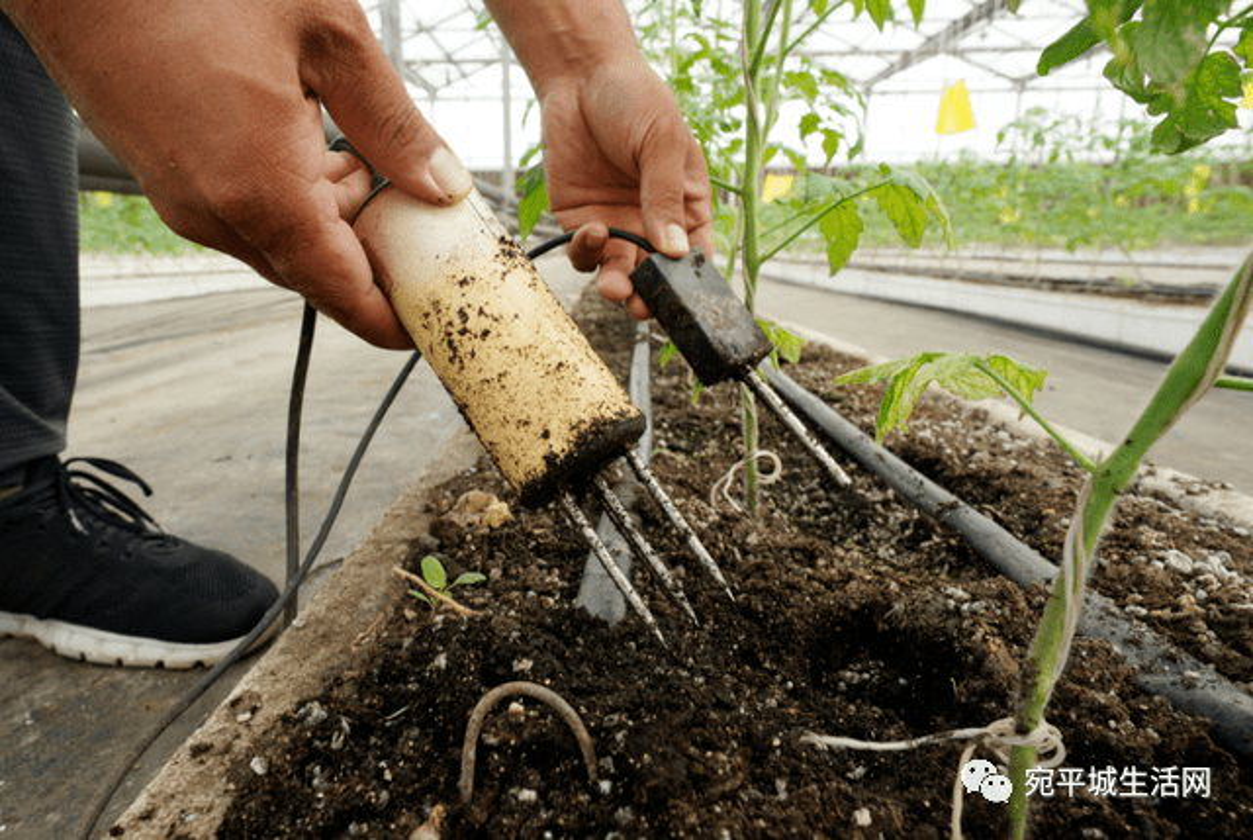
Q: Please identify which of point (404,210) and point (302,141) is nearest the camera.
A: point (302,141)
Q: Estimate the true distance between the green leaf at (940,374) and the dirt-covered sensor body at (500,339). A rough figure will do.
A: 19cm
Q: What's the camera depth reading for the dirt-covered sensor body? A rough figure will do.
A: 33cm
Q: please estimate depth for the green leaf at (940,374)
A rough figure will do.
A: 29cm
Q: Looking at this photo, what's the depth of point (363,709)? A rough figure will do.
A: 33cm
